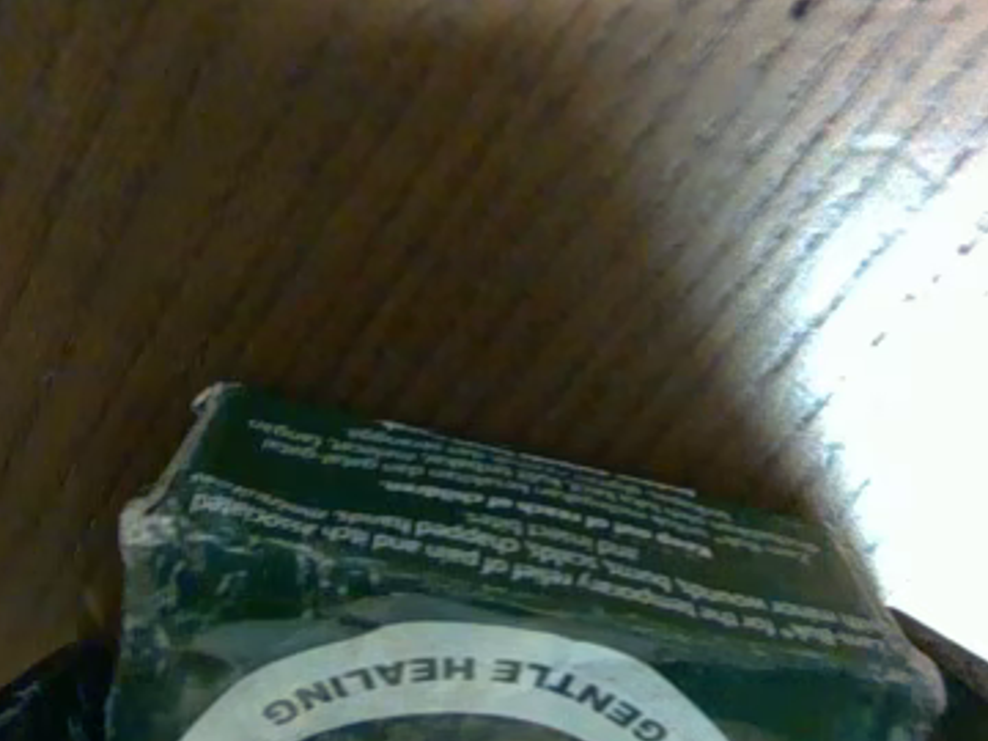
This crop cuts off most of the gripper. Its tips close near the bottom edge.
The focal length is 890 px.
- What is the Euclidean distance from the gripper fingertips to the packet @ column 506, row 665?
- 30 mm
